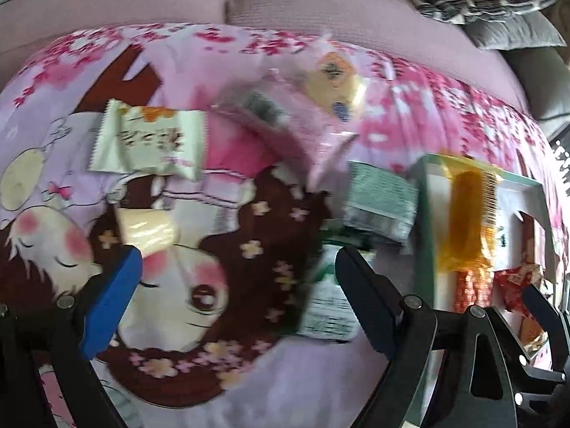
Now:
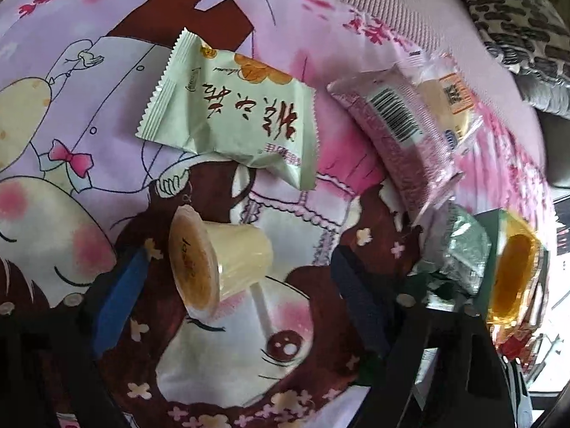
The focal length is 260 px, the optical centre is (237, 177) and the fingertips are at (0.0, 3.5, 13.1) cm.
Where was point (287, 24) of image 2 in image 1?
[189, 69]
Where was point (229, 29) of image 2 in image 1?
[145, 88]
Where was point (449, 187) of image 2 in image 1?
[345, 151]
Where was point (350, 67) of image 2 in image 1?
[239, 84]
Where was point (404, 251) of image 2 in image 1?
[310, 214]
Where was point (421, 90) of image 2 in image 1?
[299, 80]
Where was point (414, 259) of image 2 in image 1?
[323, 220]
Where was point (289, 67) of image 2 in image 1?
[187, 101]
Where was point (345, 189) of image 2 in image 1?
[236, 175]
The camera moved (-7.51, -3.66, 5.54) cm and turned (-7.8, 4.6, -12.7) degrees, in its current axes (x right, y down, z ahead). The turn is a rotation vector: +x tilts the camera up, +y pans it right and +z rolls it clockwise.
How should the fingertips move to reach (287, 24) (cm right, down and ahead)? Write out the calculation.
Same point in image 1: (189, 69)
Lens distortion: too large to triangulate
Depth ≈ 16.7 cm
Right of the camera ≈ 3.8 cm
Down from the camera ≈ -11.4 cm
Offset = (right, down, depth) - fingertips = (3.8, -11.4, 16.7) - (0.0, 3.5, 13.1) = (3.8, -14.9, 3.6) cm
If I closed now, would that point be between the fingertips? no
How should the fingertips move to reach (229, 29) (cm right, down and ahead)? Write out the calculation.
Same point in image 1: (145, 88)
Lens distortion: too large to triangulate
Depth ≈ 15.1 cm
Right of the camera ≈ -0.5 cm
Down from the camera ≈ -9.7 cm
Offset = (right, down, depth) - fingertips = (-0.5, -9.7, 15.1) - (0.0, 3.5, 13.1) = (-0.5, -13.2, 2.0) cm
If I closed now, would that point be between the fingertips? no
